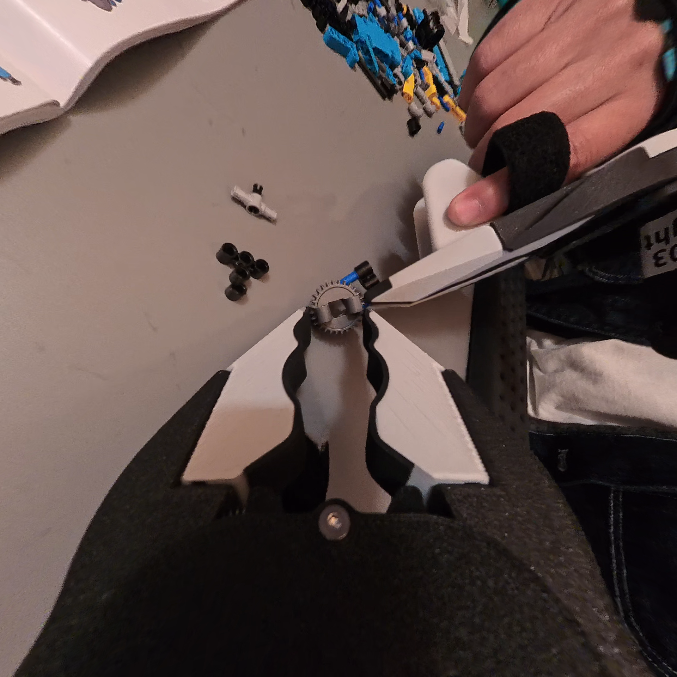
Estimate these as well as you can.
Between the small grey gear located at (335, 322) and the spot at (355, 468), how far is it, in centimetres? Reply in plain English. Straight-line distance, the spot at (355, 468) to the small grey gear located at (335, 322): 8.3 centimetres.
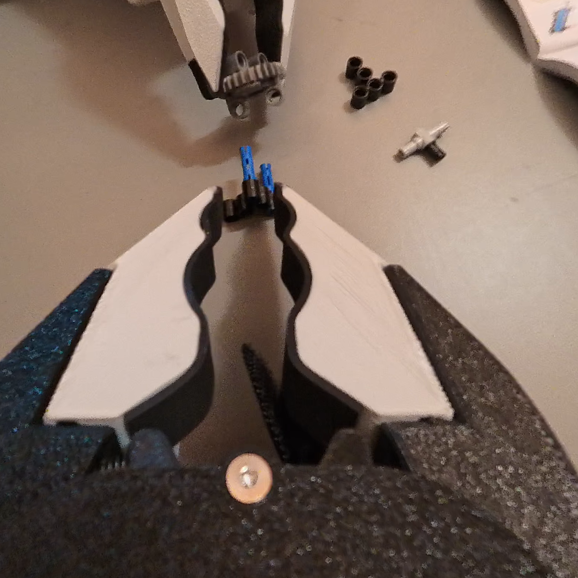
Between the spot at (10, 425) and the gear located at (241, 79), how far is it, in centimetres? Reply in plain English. Straight-line distance, the gear located at (241, 79) to the spot at (10, 425): 12.7 centimetres.
